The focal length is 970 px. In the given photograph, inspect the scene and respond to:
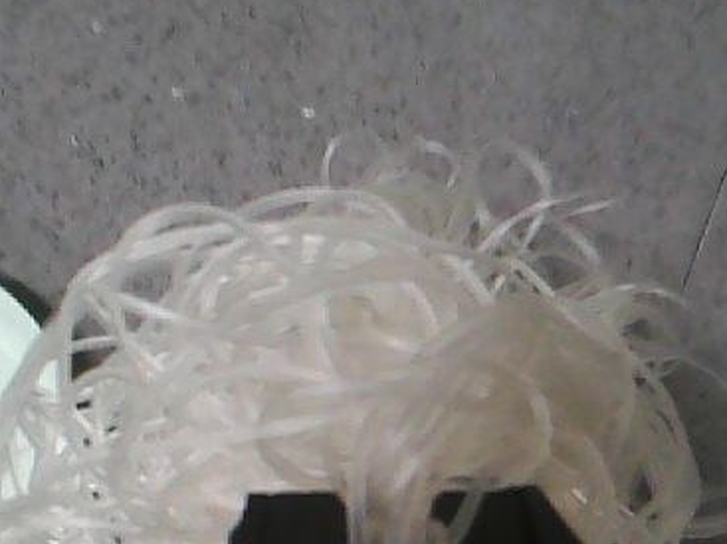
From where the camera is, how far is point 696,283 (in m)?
0.36

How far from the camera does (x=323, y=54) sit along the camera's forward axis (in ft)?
1.32

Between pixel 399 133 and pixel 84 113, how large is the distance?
0.411ft

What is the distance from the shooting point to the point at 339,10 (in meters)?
0.41

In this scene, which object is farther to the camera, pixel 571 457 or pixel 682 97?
pixel 682 97

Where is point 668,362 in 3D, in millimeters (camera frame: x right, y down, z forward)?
(108, 32, 344)

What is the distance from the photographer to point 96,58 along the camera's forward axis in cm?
40.3

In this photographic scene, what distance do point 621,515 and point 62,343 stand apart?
8.97 inches

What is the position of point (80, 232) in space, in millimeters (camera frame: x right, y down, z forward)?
(-107, -15, 370)

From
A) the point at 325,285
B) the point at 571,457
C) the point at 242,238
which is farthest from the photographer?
the point at 242,238

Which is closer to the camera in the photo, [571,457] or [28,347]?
[571,457]

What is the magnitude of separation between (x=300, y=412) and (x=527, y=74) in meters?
0.29

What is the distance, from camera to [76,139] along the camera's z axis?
0.39 meters

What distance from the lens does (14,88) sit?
397mm

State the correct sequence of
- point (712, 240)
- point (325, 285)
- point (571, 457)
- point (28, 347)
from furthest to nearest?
point (712, 240), point (28, 347), point (325, 285), point (571, 457)

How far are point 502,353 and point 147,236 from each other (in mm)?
257

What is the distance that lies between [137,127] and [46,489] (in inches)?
6.28

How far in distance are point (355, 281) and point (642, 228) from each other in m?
0.23

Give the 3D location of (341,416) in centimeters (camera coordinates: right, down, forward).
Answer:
(-0.3, 1.9, 13.0)

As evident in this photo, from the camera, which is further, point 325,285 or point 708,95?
point 708,95

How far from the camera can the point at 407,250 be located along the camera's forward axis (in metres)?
0.17

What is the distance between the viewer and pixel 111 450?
188 millimetres

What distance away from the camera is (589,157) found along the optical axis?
1.245 ft
